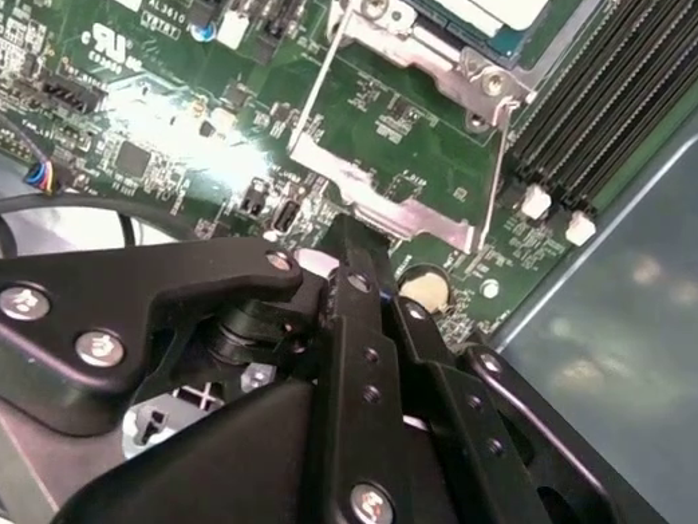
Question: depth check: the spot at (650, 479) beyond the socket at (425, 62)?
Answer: Yes.

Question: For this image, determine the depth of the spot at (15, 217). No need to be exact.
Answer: 0.21 m from the camera.

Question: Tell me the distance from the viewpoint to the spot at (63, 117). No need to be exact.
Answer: It's roughly 0.18 m from the lens.

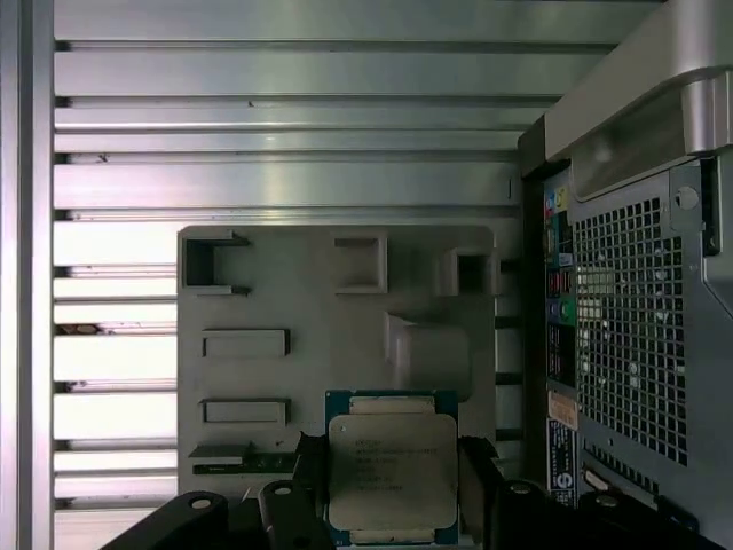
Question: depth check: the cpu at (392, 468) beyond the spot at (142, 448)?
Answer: No.

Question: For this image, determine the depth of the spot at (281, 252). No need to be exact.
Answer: 0.31 m from the camera.

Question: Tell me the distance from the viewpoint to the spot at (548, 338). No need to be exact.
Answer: It's roughly 0.30 m from the lens.

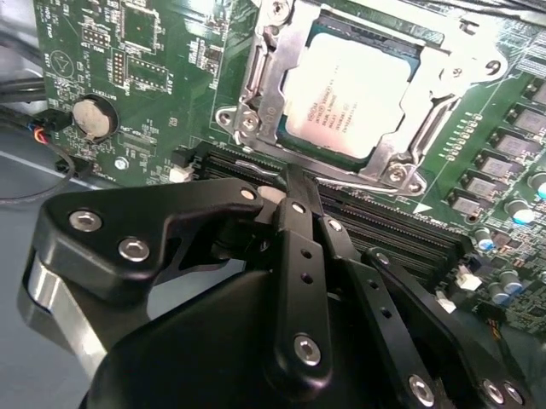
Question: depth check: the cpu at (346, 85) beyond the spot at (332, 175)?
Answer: No.

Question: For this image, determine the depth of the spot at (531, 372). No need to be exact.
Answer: 0.17 m from the camera.

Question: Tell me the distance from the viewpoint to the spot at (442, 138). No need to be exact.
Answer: It's roughly 0.14 m from the lens.

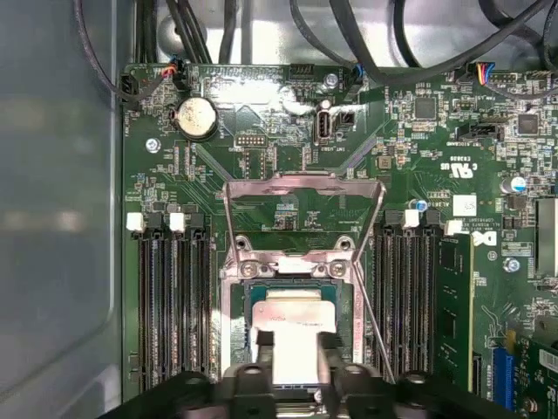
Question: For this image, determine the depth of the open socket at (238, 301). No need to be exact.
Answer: 0.18 m from the camera.

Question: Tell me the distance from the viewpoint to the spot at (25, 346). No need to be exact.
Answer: It's roughly 0.11 m from the lens.

